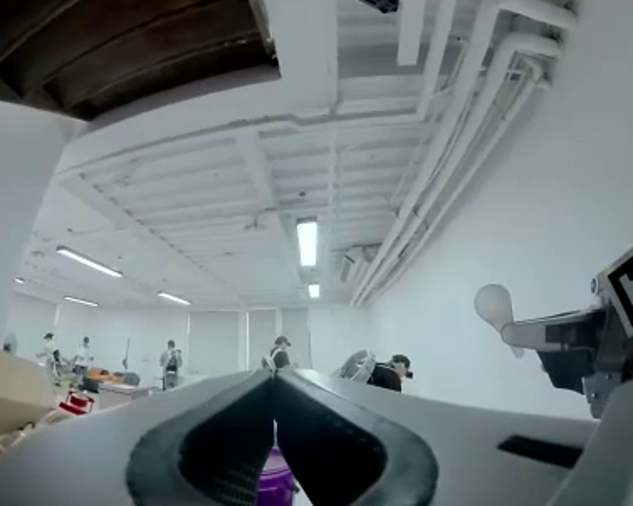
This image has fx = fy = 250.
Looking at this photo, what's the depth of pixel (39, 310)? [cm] 308
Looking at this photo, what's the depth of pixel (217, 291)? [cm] 416
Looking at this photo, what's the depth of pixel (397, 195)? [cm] 221
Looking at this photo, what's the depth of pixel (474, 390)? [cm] 189
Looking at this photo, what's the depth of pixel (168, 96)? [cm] 105
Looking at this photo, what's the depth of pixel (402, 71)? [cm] 111
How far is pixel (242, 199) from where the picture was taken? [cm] 227
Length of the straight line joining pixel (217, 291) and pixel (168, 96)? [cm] 359
